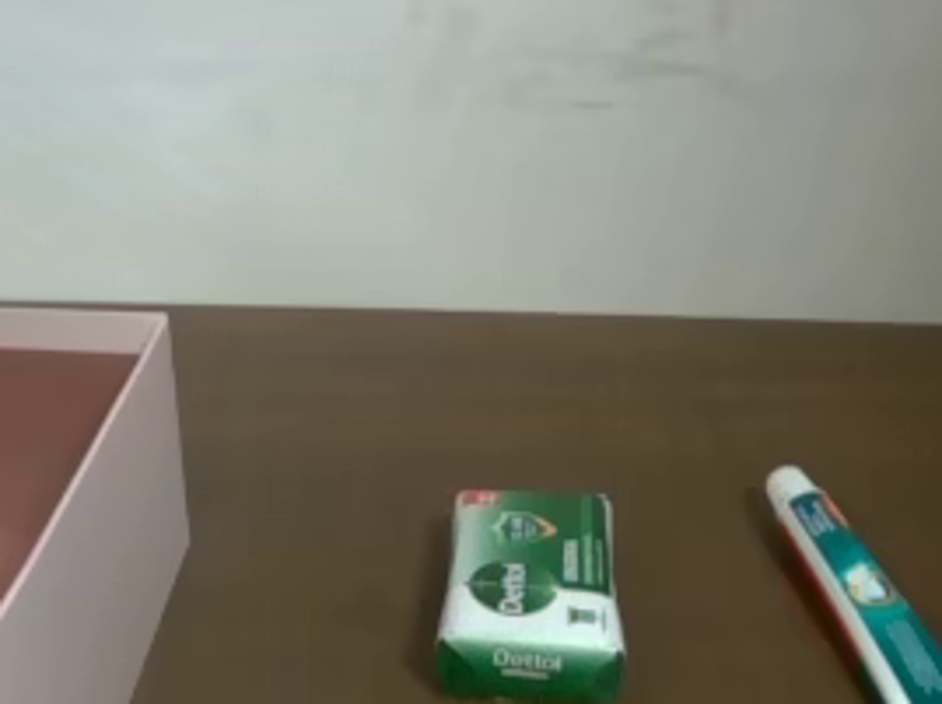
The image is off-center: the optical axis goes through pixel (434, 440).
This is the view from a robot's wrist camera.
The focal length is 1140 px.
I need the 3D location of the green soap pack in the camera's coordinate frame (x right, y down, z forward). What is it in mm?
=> [30, 56, 347]
